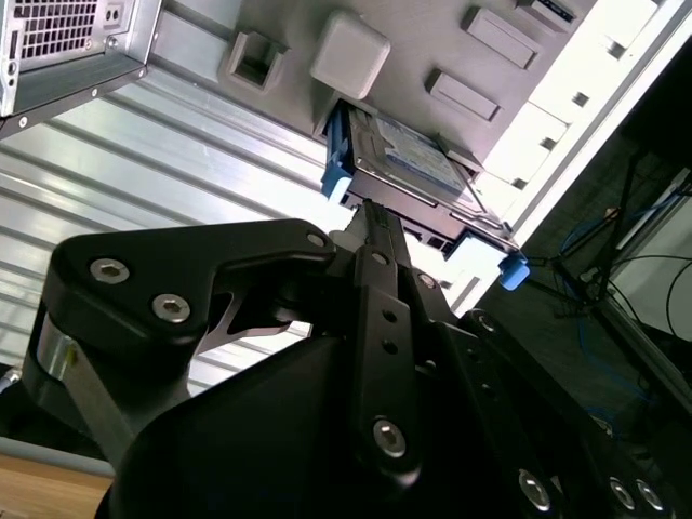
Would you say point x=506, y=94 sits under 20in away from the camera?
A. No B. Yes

B

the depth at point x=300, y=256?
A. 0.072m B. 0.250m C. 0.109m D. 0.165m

C

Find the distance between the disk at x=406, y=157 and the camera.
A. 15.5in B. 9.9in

B

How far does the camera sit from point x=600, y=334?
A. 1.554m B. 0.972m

A

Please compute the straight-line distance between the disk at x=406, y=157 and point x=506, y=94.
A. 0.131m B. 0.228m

A

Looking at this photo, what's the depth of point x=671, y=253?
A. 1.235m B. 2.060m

A

